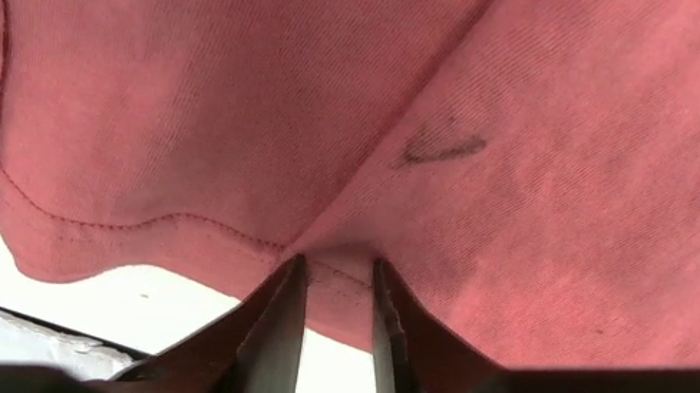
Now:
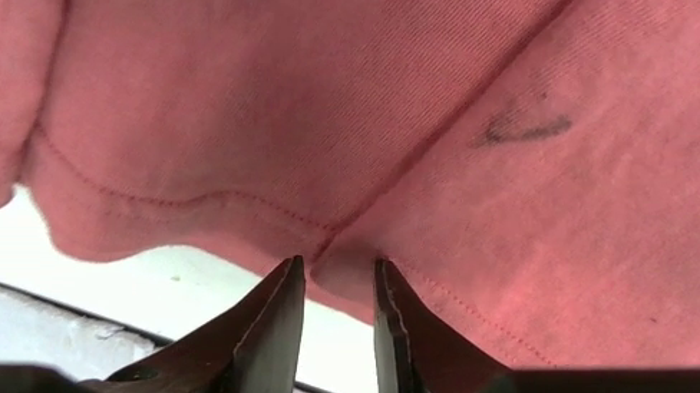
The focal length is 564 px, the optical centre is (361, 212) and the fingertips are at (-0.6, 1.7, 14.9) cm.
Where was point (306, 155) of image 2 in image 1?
[245, 179]
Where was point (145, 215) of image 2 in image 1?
[97, 239]
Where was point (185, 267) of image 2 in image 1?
[151, 285]
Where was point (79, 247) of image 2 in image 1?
[38, 270]
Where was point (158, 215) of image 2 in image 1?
[110, 239]
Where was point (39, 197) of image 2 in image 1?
[0, 223]
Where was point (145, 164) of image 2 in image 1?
[90, 192]
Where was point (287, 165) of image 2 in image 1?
[229, 189]
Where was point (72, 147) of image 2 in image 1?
[24, 177]
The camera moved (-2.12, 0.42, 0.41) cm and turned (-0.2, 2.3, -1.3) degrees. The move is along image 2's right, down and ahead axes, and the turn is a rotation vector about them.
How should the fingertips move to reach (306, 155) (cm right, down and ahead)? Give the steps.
Match in image 1: (245, 179)
Lens distortion: small
With the camera's turn undone = (245, 179) rotated by (0.2, -2.3, 1.3) degrees = (222, 174)
Parallax in x = 222 − 306 = -84 px
Pixels from centre = 222 − 361 = -139 px
Depth = (focal length × move right − pixels from centre × move ahead) / parallax = (564 × (-2.12) − (-139) × 0.41) / (-84) = (-1195.68 − (-56.99)) / (-84) = -1138.69 / (-84) = 13.6 cm
Right of the camera = (x − centre x) × depth / focal length = (306 − 361) × 13.6 / 564 = -1.3 cm
Down from the camera = (y − centre y) × depth / focal length = (155 − 212) × 13.6 / 564 = -1.4 cm
From the fingertips = (right, down, depth) − fingertips = (-1.3, -1.4, 13.6) − (-0.6, 1.7, 14.9) = (-0.7, -3.1, -1.3) cm
If I closed now, would that point be between the fingertips? no
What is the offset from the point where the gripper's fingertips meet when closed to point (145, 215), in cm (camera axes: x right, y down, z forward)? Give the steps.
Match in image 1: (97, 239)
Lens distortion: small
With the camera's turn undone = (97, 239) rotated by (0.2, -2.3, 1.3) degrees = (68, 231)
Parallax in x = 68 − 145 = -77 px
Pixels from centre = 68 − 361 = -293 px
Depth = (focal length × move right − pixels from centre × move ahead) / parallax = (564 × (-2.12) − (-293) × 0.41) / (-77) = (-1195.68 − (-120.13)) / (-77) = -1075.55 / (-77) = 14.0 cm
Right of the camera = (x − centre x) × depth / focal length = (145 − 361) × 14.0 / 564 = -5.4 cm
Down from the camera = (y − centre y) × depth / focal length = (215 − 212) × 14.0 / 564 = 0.1 cm
From the fingertips = (right, down, depth) − fingertips = (-5.4, 0.1, 14.0) − (-0.6, 1.7, 14.9) = (-4.8, -1.6, -0.9) cm
If I closed now, would that point be between the fingertips? maybe
